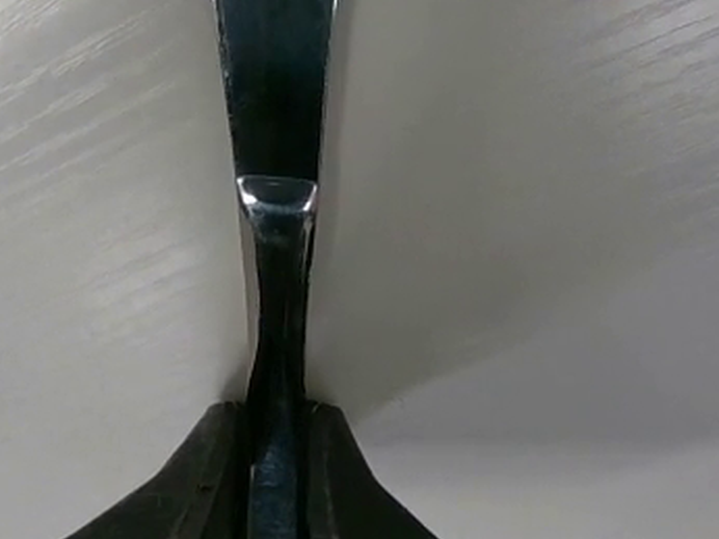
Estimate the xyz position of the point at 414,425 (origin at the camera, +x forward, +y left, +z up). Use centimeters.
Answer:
(14.8, -1.0, -2.8)

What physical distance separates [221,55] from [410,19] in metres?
0.03

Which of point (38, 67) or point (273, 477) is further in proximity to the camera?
point (273, 477)

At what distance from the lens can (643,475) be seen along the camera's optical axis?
15.6 centimetres

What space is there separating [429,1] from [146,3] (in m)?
0.04

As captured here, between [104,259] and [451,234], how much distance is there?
5.4 cm

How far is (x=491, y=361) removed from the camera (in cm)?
13.9

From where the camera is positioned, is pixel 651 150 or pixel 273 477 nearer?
pixel 651 150

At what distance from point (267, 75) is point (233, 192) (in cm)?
2.1

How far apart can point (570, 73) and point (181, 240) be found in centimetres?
6.1

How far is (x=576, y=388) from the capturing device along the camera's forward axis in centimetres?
14.3

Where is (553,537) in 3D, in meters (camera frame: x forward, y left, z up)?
(0.167, -0.040, -0.055)

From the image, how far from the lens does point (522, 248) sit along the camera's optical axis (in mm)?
126

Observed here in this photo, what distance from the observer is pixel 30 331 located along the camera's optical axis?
13.5 centimetres

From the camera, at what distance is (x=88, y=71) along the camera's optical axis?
11.0 cm

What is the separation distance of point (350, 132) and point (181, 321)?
0.04 m

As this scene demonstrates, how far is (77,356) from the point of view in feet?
0.46

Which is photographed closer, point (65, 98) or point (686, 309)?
point (65, 98)

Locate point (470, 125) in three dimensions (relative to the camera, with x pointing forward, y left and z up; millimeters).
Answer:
(115, -15, 20)

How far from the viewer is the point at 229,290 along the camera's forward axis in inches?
5.14

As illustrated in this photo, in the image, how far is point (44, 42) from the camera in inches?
4.23
